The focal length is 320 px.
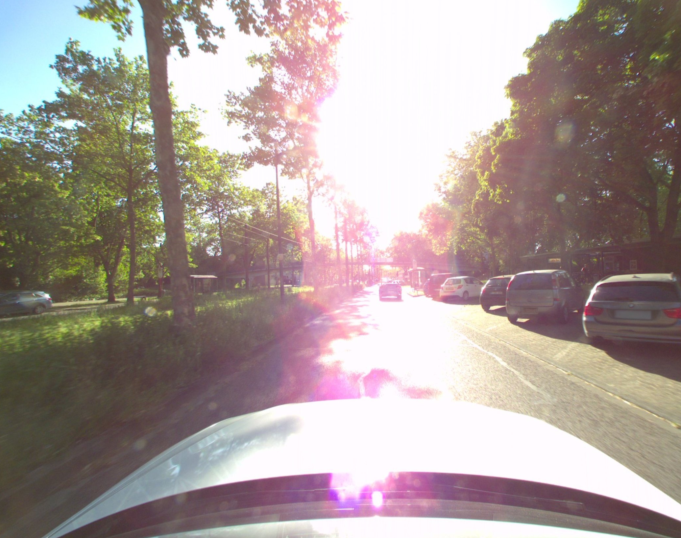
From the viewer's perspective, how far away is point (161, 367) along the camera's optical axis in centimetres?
464

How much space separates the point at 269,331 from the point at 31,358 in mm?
4813

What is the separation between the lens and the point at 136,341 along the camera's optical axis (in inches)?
195

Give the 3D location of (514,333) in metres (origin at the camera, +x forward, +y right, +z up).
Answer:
(8.06, 4.69, -1.70)

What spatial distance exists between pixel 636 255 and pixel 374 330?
104 ft

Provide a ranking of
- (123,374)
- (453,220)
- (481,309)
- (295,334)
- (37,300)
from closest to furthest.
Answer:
(123,374) → (295,334) → (481,309) → (37,300) → (453,220)

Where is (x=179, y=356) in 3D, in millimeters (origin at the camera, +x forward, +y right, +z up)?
(4724, -2244, -1232)

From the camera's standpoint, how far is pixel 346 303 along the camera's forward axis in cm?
2107

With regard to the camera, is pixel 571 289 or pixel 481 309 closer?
pixel 571 289

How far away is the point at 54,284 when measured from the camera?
35.4 metres

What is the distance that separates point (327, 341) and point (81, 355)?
4.74 m

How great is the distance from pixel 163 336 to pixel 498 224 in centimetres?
1963

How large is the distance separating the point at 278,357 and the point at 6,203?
91.5ft

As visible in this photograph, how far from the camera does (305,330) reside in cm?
989

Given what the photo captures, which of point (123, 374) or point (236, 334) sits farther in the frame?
point (236, 334)

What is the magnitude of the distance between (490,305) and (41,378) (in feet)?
45.5

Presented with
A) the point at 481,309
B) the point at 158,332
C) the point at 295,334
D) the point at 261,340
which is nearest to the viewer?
the point at 158,332

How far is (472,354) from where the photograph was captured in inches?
244

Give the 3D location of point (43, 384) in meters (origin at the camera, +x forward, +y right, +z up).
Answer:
(3.72, -3.14, -1.23)

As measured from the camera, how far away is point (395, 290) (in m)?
23.4

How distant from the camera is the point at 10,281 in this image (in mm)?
30460

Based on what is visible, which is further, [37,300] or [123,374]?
[37,300]

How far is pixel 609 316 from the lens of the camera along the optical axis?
5.44 metres
